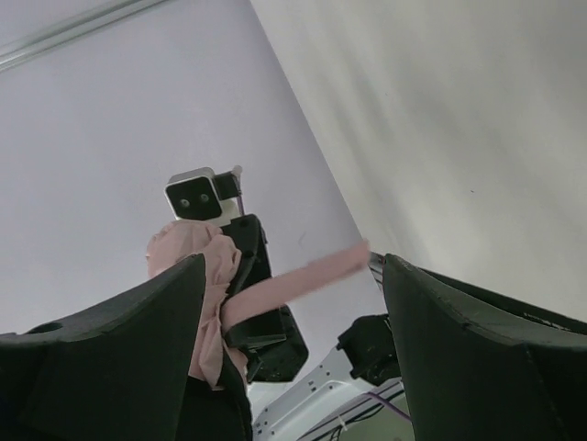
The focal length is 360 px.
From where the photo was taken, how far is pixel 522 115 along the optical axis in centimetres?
25.3

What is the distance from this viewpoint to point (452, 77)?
0.31m

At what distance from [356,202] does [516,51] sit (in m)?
0.50

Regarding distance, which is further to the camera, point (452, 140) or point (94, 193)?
point (94, 193)

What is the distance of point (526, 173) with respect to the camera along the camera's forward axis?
27.1cm

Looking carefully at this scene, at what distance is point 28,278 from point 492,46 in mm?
906

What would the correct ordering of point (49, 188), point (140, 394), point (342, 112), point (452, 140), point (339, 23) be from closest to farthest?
point (140, 394) → point (452, 140) → point (339, 23) → point (342, 112) → point (49, 188)

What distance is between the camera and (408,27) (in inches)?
13.03

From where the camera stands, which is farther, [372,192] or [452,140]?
[372,192]

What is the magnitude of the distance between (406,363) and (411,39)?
12.35 inches

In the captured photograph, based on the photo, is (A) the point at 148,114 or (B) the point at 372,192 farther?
(A) the point at 148,114

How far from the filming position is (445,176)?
380 mm

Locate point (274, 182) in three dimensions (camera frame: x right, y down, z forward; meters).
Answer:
(-0.043, -0.086, 0.814)

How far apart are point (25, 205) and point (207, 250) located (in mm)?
761

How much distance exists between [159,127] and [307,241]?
41.3cm

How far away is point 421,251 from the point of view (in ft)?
1.72

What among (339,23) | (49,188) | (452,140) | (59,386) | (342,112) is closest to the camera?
(59,386)

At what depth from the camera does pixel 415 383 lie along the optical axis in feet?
0.38

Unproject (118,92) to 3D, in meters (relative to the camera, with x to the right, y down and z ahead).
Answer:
(-0.380, -0.279, 0.781)

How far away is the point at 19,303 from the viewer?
763 millimetres

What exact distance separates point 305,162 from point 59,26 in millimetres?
565

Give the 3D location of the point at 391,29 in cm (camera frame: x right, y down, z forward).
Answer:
(9.8, -19.1, 35.7)

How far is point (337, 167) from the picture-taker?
0.74m
